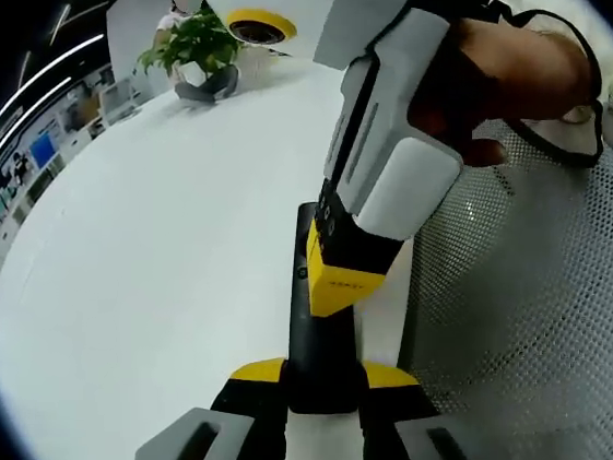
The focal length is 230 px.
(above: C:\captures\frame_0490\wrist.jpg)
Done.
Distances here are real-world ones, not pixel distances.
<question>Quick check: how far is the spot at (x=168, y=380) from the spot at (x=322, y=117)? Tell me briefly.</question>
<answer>That's roughly 389 mm.</answer>
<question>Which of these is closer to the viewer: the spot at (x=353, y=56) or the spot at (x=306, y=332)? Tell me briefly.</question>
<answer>That would be the spot at (x=353, y=56).</answer>
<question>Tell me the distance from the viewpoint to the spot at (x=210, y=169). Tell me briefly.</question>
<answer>Close to 263 mm.</answer>
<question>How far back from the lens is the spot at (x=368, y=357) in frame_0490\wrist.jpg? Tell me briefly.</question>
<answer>Depth: 117 mm.</answer>
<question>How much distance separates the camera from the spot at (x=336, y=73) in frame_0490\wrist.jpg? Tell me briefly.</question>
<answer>629 mm, roughly.</answer>
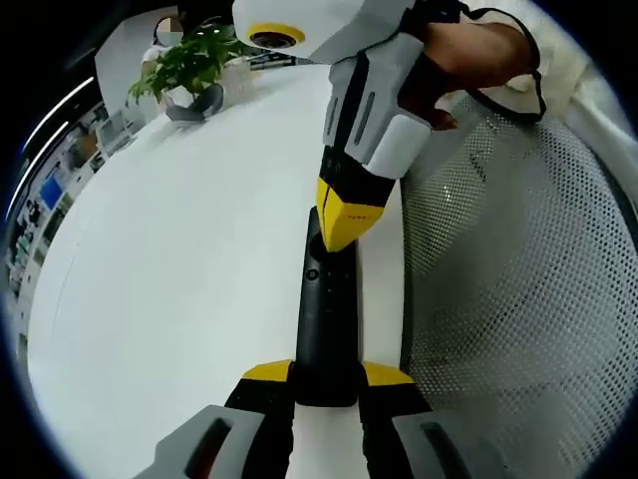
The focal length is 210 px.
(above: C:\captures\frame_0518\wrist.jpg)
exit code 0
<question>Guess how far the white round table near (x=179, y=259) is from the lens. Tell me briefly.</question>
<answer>Somewhere near 171 mm.</answer>
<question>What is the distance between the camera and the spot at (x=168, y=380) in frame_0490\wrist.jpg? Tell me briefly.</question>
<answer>Its depth is about 111 mm.</answer>
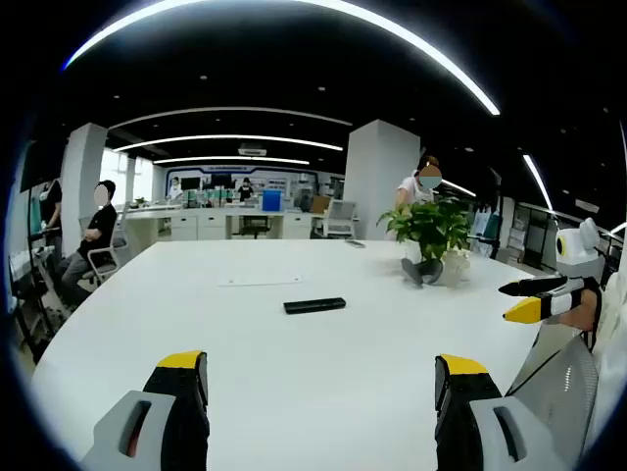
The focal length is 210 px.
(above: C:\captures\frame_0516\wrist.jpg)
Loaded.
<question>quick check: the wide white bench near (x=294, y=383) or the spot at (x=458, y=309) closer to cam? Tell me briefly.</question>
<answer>The closer one is the wide white bench near (x=294, y=383).</answer>
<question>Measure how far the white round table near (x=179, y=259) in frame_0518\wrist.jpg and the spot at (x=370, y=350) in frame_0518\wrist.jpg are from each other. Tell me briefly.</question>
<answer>Looks like 191 mm.</answer>
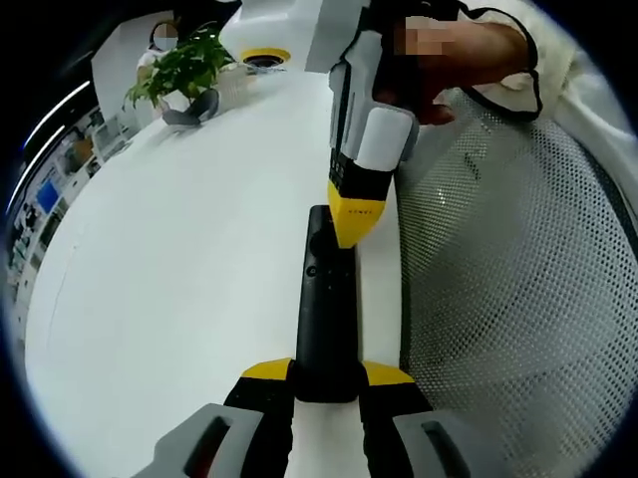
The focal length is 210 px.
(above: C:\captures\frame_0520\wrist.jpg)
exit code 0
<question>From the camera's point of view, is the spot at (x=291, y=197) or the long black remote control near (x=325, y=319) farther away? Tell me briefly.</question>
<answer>The spot at (x=291, y=197), it's more distant.</answer>
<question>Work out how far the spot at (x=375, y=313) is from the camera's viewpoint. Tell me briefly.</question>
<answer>Around 142 mm.</answer>
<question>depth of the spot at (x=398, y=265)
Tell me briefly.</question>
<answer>Somewhere near 162 mm.</answer>
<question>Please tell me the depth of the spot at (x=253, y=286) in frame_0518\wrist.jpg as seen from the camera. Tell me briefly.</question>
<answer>Estimated at 156 mm.</answer>
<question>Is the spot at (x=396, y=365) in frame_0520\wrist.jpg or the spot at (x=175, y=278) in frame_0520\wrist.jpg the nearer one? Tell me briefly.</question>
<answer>Should be the spot at (x=396, y=365) in frame_0520\wrist.jpg.</answer>
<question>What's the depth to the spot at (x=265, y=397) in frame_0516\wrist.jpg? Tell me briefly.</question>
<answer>Its depth is about 223 mm.</answer>
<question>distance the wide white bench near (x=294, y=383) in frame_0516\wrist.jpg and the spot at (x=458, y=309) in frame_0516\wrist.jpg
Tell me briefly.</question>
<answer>That's roughly 494 mm.</answer>
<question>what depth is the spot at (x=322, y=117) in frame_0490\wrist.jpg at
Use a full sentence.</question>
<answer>The camera is 348 mm from the spot at (x=322, y=117) in frame_0490\wrist.jpg.</answer>
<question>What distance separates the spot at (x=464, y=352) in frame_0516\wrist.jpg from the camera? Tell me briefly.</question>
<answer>Approximately 314 mm.</answer>
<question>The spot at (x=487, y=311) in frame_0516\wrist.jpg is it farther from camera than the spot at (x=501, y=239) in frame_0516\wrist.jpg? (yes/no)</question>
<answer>no</answer>
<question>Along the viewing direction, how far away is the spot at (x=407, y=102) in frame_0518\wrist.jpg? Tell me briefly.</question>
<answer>Estimated at 68 mm.</answer>
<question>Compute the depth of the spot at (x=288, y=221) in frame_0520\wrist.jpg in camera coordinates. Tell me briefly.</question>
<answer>About 192 mm from the camera.</answer>
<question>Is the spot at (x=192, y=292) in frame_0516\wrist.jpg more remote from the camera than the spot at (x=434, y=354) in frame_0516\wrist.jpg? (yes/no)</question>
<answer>yes</answer>
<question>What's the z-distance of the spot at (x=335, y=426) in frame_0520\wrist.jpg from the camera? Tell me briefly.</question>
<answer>Roughly 100 mm.</answer>
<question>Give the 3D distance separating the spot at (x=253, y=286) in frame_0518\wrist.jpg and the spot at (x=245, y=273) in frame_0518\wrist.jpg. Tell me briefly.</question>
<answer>Just about 14 mm.</answer>
